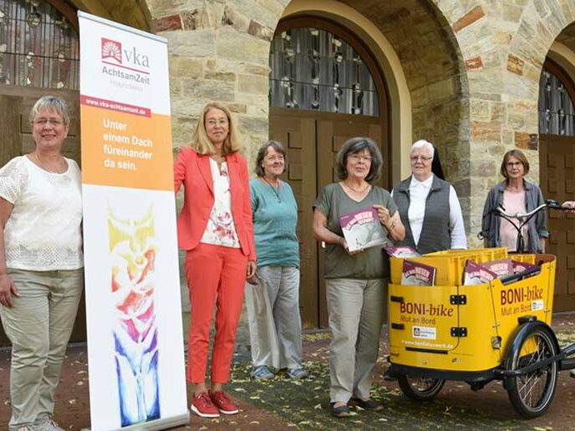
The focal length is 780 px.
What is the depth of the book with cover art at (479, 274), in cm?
382.0
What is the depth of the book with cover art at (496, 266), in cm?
391.6
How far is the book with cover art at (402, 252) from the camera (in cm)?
419.1
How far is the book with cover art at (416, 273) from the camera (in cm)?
397.5
